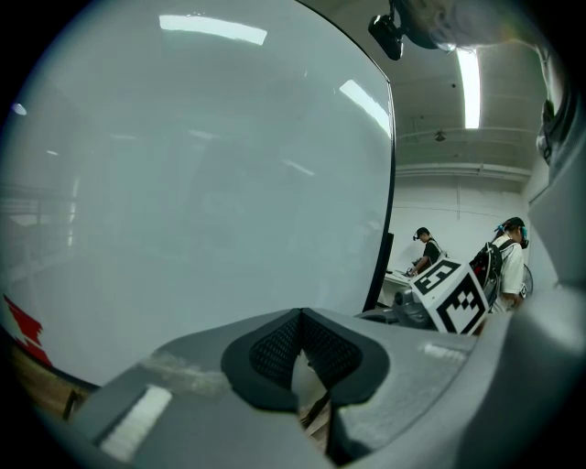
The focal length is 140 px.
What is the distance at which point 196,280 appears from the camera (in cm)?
11.5

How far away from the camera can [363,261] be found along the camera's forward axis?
0.839ft

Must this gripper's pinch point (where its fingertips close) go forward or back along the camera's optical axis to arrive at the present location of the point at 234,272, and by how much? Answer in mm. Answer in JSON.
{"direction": "forward", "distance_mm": 26}

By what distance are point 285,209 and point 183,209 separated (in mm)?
105

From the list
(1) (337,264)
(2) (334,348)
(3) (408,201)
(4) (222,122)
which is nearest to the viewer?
(2) (334,348)

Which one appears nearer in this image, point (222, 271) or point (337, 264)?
point (222, 271)

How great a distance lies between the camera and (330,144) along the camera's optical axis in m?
0.182

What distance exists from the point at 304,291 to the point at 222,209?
0.151 metres

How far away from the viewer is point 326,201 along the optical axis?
0.191 m

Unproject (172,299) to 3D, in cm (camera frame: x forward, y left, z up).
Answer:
(10.1, 12.0, -6.2)

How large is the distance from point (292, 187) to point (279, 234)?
60mm

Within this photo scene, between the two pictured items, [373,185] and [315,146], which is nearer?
[315,146]

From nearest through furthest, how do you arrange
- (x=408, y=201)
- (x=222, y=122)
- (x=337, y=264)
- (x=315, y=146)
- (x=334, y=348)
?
(x=334, y=348) → (x=222, y=122) → (x=315, y=146) → (x=337, y=264) → (x=408, y=201)

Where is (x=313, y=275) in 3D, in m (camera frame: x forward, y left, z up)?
(0.196, -0.027, -0.056)

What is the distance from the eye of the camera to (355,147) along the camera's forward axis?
211 millimetres

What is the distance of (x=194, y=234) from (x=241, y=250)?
0.158ft

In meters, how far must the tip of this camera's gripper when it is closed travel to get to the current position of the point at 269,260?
0.065

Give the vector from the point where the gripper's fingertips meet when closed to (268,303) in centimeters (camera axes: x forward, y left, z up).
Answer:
(5.0, 4.1, -3.0)

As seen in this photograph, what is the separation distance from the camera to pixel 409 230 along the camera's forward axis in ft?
7.949

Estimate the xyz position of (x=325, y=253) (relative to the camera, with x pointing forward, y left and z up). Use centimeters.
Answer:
(20.3, -4.5, -2.5)

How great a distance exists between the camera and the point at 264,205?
0.476 feet

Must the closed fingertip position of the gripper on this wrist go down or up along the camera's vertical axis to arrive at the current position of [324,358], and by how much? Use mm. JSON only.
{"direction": "down", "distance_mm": 21}

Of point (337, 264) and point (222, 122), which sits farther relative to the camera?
point (337, 264)

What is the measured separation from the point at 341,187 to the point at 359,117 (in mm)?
172

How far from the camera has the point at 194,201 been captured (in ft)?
0.353

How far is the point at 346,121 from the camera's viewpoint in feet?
0.639

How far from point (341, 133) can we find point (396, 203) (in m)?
3.419
